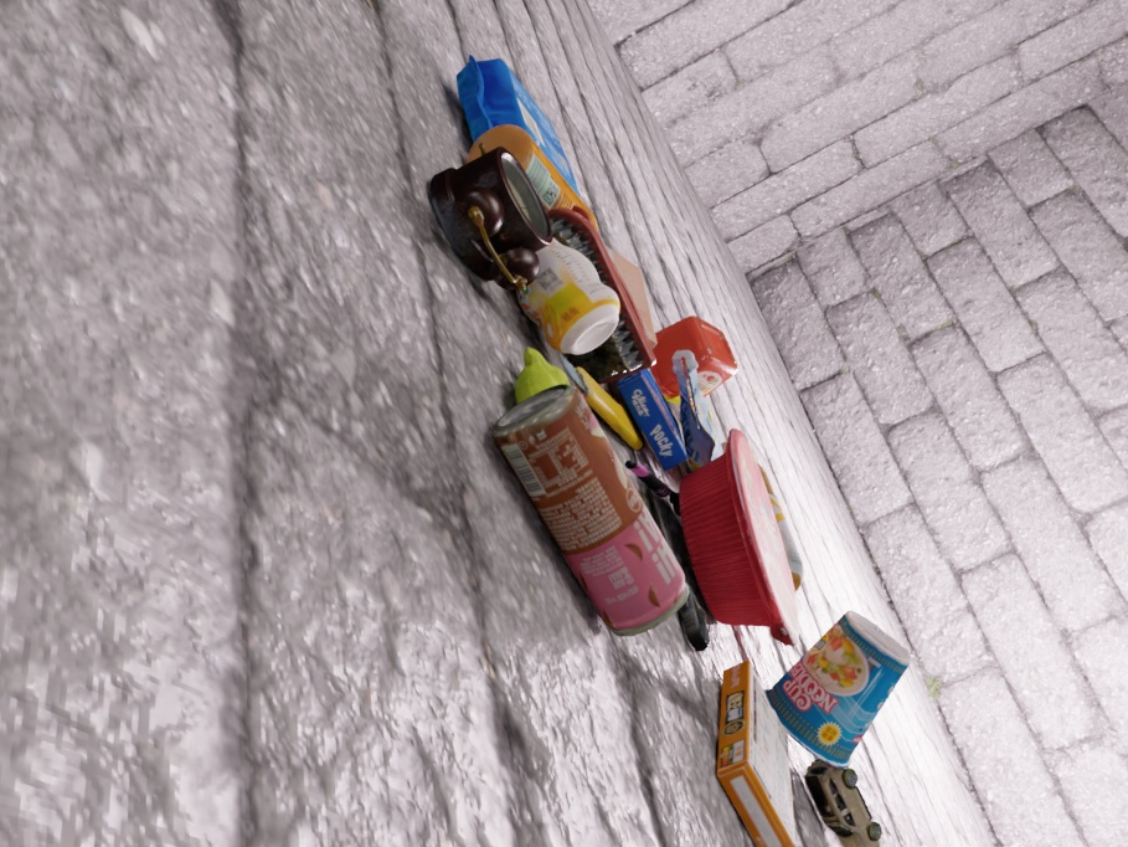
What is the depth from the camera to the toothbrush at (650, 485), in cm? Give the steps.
Edge pixels: (625, 461), (678, 508)
Physical size parallel to the image plane ~ 5.9 cm
Size in pixels = sqrt((678 - 625)**2 + (508 - 461)**2) = 71 px
Focal length ~ 1140 px
Depth = focal length * physical size / size in pixels = 1140 * 5.9 / 71 = 94.7 cm
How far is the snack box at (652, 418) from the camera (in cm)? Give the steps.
Edge pixels: (629, 373), (679, 465)
Physical size parallel to the image plane ~ 9.4 cm
Size in pixels = sqrt((679 - 629)**2 + (465 - 373)**2) = 105 px
Depth = focal length * physical size / size in pixels = 1140 * 9.4 / 105 = 102.1 cm
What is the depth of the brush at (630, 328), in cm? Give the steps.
Edge pixels: (578, 212), (602, 381)
Physical size parallel to the image plane ~ 13.8 cm
Size in pixels = sqrt((602 - 578)**2 + (381 - 212)**2) = 171 px
Depth = focal length * physical size / size in pixels = 1140 * 13.8 / 171 = 92.0 cm
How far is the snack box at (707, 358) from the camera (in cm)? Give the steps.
Edge pixels: (653, 366), (738, 366)
Physical size parallel to the image plane ~ 9.0 cm
Size in pixels = 738 - 653 = 85 px
Depth = focal length * physical size / size in pixels = 1140 * 9.0 / 85 = 120.7 cm
